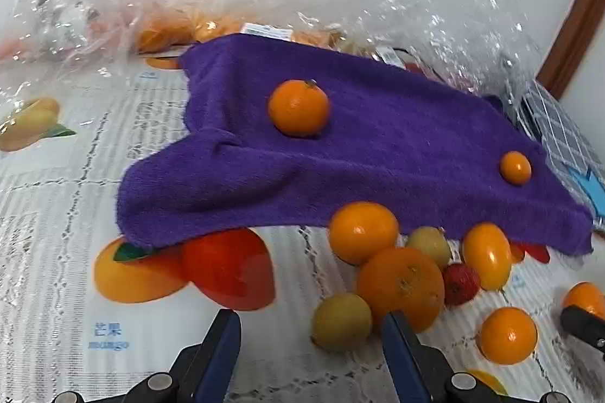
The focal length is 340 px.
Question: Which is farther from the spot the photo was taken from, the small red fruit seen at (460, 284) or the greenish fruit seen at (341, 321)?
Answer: the small red fruit

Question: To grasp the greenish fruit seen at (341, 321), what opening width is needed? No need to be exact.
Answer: approx. 1in

